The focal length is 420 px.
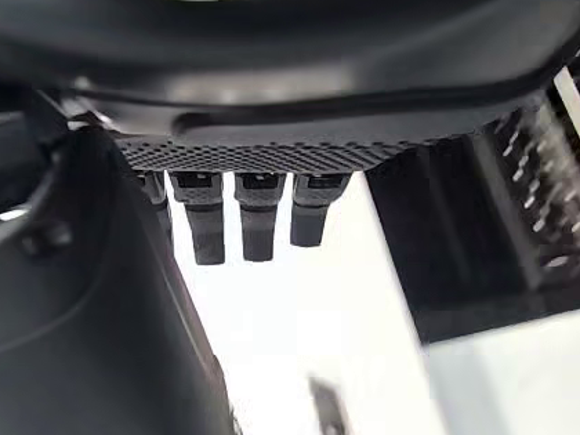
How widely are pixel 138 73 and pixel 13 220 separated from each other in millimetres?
22

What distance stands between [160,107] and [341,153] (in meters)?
0.035

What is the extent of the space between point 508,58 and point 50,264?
0.205ft

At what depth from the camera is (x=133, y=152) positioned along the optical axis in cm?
6.9

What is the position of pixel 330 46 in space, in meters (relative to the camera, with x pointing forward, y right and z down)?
(0.050, 0.005, -0.020)

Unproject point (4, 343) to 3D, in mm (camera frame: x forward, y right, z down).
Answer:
(46, -33, 15)

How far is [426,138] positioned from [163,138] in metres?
0.041

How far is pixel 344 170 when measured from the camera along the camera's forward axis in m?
0.089

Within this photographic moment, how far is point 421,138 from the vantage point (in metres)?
0.066

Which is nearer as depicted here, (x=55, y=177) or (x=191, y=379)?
(x=55, y=177)

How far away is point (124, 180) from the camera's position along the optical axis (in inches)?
2.31

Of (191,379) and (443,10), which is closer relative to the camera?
(443,10)

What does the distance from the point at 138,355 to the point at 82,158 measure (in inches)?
1.13

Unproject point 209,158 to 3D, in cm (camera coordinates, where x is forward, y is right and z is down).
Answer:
(7.5, -1.5, -1.1)

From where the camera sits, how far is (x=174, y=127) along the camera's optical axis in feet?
0.192

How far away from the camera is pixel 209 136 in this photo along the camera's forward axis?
0.199 ft

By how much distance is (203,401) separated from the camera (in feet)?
0.242

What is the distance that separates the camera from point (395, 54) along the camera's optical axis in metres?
0.052

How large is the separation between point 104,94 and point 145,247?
22 mm

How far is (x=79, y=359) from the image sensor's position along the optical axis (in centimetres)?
5.1
